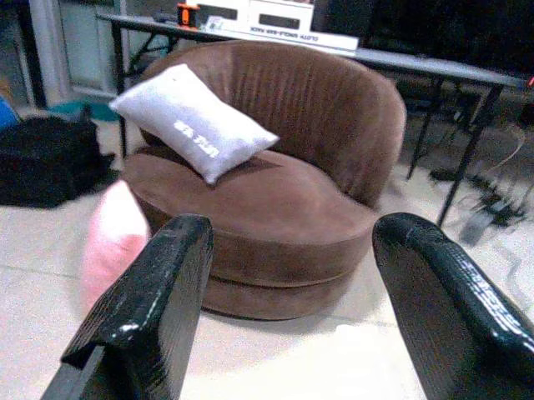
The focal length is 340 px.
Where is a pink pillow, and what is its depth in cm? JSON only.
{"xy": [119, 235], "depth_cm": 73.3}
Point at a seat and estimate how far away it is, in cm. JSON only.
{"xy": [292, 214], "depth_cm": 83.9}
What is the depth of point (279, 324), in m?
0.98
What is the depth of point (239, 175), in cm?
92.3
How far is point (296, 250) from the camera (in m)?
0.81
